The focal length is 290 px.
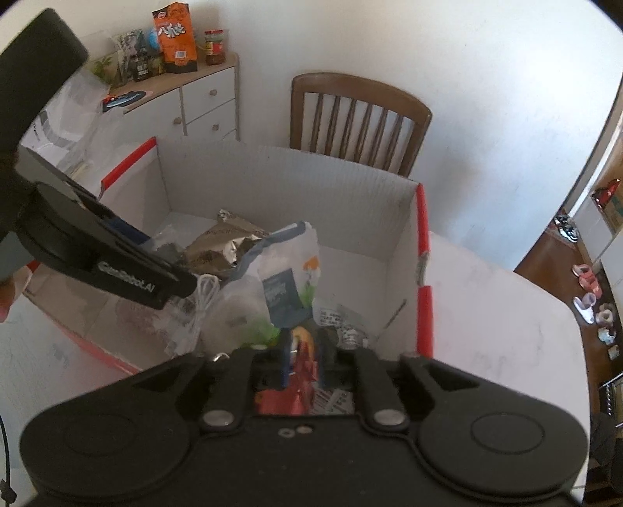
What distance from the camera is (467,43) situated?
1.811ft

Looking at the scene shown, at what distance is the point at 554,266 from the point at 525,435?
228.3 centimetres

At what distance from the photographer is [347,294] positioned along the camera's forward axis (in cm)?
28.8

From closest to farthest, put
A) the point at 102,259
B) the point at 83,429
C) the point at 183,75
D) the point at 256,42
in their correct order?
the point at 83,429 → the point at 102,259 → the point at 183,75 → the point at 256,42

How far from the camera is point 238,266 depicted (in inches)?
7.28

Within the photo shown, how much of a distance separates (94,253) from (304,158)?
0.662ft

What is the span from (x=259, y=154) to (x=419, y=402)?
0.25 m

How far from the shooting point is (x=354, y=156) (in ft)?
3.20

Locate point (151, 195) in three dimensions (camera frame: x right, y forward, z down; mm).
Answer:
(-175, 292, -80)

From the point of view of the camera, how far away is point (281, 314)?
0.656ft

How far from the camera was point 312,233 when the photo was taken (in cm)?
23.1

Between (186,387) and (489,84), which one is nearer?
(186,387)

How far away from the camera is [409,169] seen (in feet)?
2.86

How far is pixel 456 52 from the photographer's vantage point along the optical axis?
1.930 feet

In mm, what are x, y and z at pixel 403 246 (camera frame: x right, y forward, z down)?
(89, 251, -18)

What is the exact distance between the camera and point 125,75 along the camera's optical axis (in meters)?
0.68

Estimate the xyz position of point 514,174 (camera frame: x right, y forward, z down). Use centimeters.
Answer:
(72.5, 77.3, -31.4)

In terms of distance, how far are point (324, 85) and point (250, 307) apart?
2.852 feet

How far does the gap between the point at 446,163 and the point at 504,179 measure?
8.80 inches

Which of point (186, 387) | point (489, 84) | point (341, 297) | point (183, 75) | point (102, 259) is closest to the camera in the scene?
point (186, 387)

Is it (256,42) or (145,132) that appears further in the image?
(256,42)

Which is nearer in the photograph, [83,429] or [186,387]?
[83,429]

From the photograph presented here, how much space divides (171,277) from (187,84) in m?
0.83
